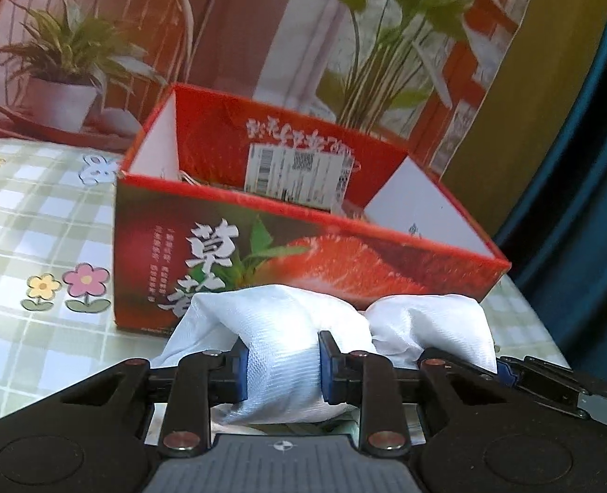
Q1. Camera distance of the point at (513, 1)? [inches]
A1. 15.9 inches

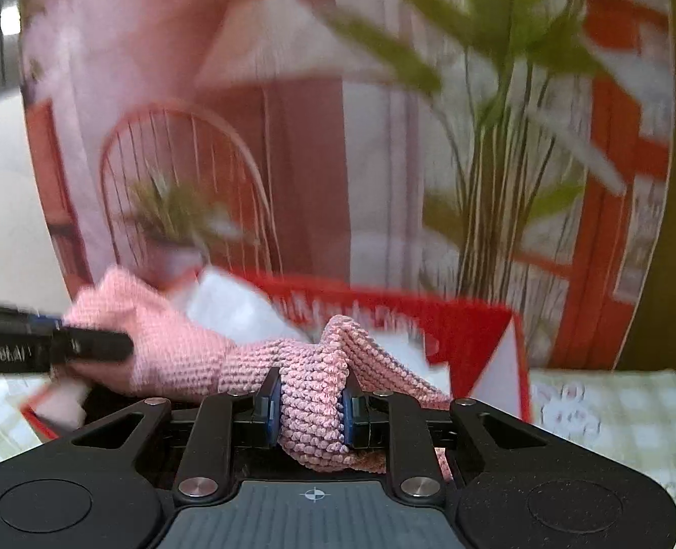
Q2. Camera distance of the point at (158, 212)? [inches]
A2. 24.1 inches

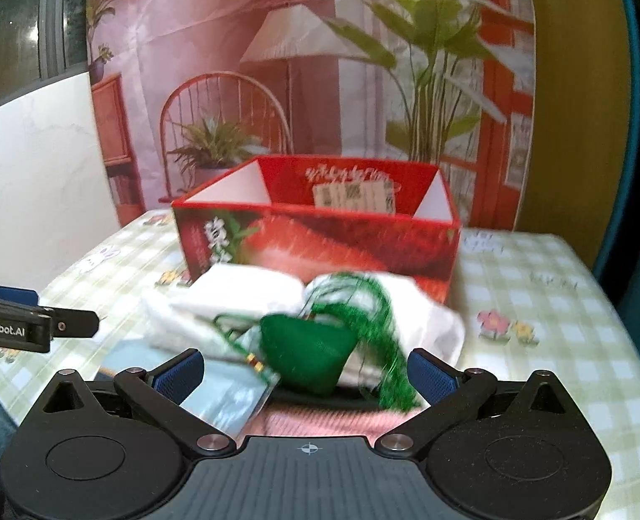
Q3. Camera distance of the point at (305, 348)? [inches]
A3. 8.3 inches

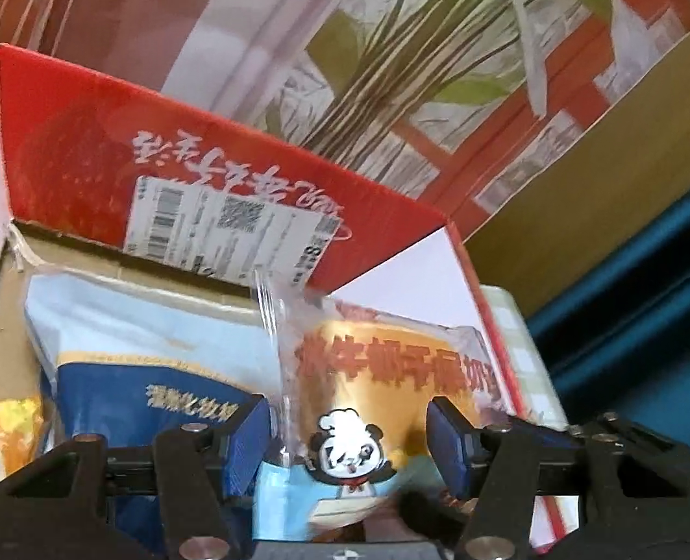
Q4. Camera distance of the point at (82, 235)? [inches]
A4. 10.2 inches

